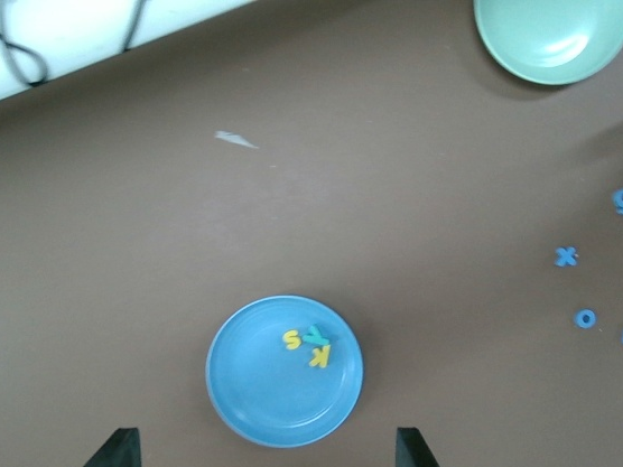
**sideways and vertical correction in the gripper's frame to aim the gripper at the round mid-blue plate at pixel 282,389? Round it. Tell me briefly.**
Move 1 cm to the left and 12 cm down.

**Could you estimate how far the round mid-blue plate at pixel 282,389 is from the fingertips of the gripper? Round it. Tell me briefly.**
It measures 41 cm.

